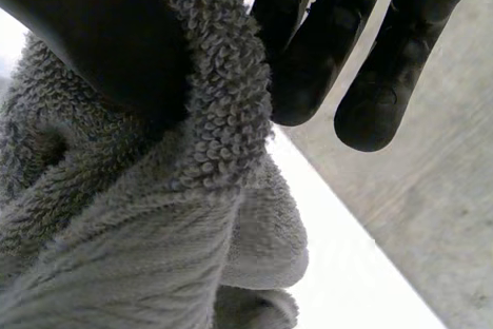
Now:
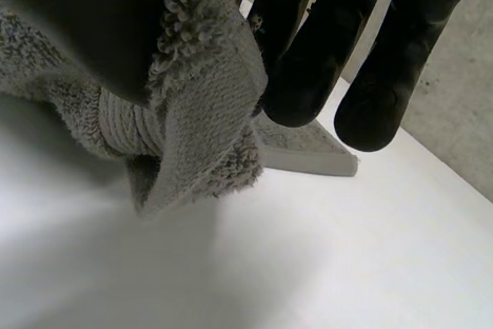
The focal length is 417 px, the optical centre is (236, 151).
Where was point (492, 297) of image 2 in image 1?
out of view
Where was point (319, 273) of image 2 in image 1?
out of view
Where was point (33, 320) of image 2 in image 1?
out of view
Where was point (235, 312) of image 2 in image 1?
out of view
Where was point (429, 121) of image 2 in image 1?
out of view
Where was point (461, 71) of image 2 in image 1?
out of view
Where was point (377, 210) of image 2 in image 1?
out of view
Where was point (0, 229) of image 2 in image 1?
out of view
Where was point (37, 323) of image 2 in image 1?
out of view
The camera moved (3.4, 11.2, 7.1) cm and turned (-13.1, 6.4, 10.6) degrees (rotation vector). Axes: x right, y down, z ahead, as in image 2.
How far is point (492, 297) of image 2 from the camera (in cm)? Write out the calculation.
Match in image 1: out of view, so can't triangulate
Depth by eye ~ 33.8 cm
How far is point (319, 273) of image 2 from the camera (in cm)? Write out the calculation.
Match in image 1: out of view, so can't triangulate
Depth by eye ~ 23.2 cm
